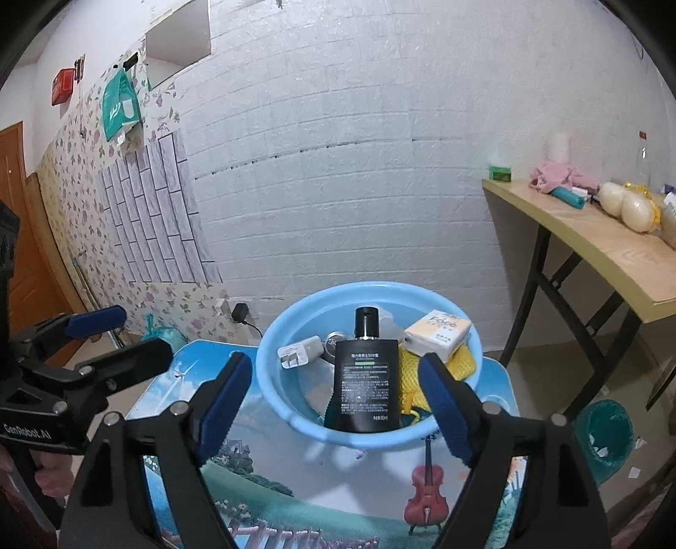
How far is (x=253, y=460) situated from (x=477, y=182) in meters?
0.78

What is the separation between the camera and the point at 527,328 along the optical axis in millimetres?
806

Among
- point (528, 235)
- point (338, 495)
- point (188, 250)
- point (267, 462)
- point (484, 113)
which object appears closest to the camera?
point (338, 495)

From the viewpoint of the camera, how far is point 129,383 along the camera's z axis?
0.08 m

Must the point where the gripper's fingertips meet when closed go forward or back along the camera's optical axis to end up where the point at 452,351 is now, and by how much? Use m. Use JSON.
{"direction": "forward", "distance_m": 0.081}

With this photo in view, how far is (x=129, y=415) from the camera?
0.30 m

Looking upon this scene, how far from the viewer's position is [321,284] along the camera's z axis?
85.6cm

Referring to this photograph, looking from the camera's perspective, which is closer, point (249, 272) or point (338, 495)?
point (338, 495)

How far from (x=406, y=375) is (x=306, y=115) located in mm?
659

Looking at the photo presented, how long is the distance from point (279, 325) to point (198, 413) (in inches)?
10.39

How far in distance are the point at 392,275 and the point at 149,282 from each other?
109.4 centimetres

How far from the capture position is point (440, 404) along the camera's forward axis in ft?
0.28

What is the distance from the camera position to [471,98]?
473 mm

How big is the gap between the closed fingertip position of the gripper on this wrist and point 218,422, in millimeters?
70

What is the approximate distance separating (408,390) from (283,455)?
17.0 cm

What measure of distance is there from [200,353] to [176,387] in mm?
91

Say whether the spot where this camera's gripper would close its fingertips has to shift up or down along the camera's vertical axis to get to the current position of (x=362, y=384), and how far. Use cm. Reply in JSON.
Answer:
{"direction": "down", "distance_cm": 5.1}

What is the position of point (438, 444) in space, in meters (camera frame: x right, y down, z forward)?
(0.120, 0.184, 0.242)

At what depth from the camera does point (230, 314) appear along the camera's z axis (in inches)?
39.00

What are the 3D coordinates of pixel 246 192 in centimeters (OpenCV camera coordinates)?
(-26.8, -28.1, 72.5)

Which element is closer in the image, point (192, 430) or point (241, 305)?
point (192, 430)

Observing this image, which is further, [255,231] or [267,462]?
[255,231]

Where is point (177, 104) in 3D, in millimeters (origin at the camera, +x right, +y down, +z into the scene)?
(-517, -593, 576)

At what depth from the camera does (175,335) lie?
1089 millimetres

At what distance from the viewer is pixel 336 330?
15.16 inches

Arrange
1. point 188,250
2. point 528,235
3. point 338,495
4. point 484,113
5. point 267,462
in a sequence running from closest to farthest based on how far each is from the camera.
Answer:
1. point 338,495
2. point 267,462
3. point 484,113
4. point 528,235
5. point 188,250

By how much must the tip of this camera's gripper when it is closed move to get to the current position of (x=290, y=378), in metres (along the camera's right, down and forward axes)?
(-0.055, 0.078, 0.171)
